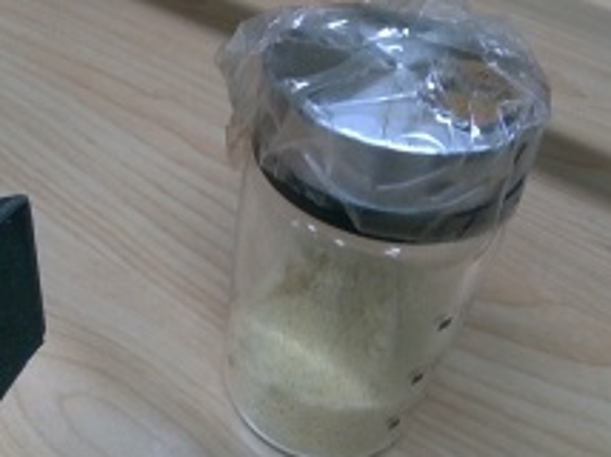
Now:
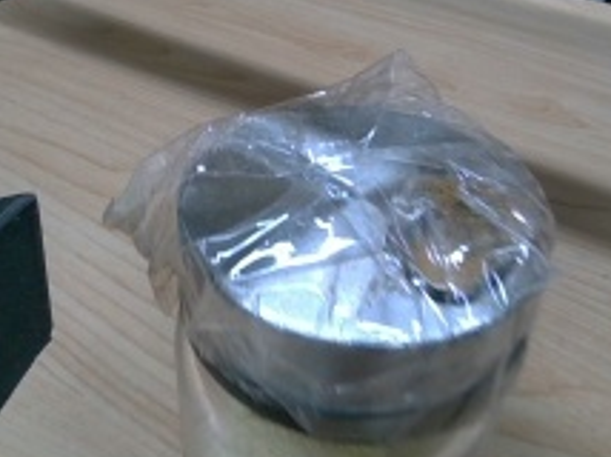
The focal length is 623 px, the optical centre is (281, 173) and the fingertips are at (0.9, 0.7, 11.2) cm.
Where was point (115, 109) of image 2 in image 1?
[155, 46]
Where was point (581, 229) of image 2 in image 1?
[571, 181]
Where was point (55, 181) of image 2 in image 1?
[102, 101]
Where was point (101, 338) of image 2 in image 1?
[145, 230]
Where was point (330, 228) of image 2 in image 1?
[381, 84]
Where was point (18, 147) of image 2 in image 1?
[67, 70]
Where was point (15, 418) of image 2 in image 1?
[72, 285]
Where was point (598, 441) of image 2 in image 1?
[571, 345]
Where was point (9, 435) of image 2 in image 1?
[67, 297]
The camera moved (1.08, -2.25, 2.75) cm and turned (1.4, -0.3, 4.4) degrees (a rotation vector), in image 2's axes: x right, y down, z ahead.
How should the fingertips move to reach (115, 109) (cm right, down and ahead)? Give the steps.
Match in image 1: (155, 46)
Lens distortion: small
With the camera's turn undone = (155, 46) rotated by (-1.4, 0.3, -4.4) degrees = (150, 72)
Disparity in y = 72 - 109 = -37 px
Pixels from centre = 72 - 173 = -101 px
Depth = (focal length * move down - pixels from centre * move ahead) / disparity = (623 * (-2.25) - (-101) * 2.75) / (-37) = (-1401.75 - (-277.75)) / (-37) = -1124 / (-37) = 30.4 cm
Right of the camera = (x - centre x) * depth / focal length = (115 - 281) * 30.4 / 623 = -8.1 cm
Down from the camera = (y - centre y) * depth / focal length = (109 - 173) * 30.4 / 623 = -3.1 cm
From the fingertips = (right, down, depth) - fingertips = (-8.1, -3.1, 30.4) - (0.9, 0.7, 11.2) = (-9.0, -3.8, 19.2) cm
Between the fingers? no
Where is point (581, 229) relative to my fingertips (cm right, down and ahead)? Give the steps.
Match in image 1: (571, 181)
Lens distortion: small
With the camera's turn undone = (571, 181) rotated by (-1.4, 0.3, -4.4) degrees = (575, 174)
Disparity in y = 174 - 229 = -55 px
Pixels from centre = 174 - 173 = 1 px
Depth = (focal length * move down - pixels from centre * move ahead) / disparity = (623 * (-2.25) - 1 * 2.75) / (-55) = (-1401.75 - 2.75) / (-55) = -1404.5 / (-55) = 25.5 cm
Right of the camera = (x - centre x) * depth / focal length = (581 - 281) * 25.5 / 623 = 12.3 cm
Down from the camera = (y - centre y) * depth / focal length = (229 - 173) * 25.5 / 623 = 2.3 cm
From the fingertips = (right, down, depth) - fingertips = (12.3, 2.3, 25.5) - (0.9, 0.7, 11.2) = (11.4, 1.6, 14.3) cm
Between the fingers? no
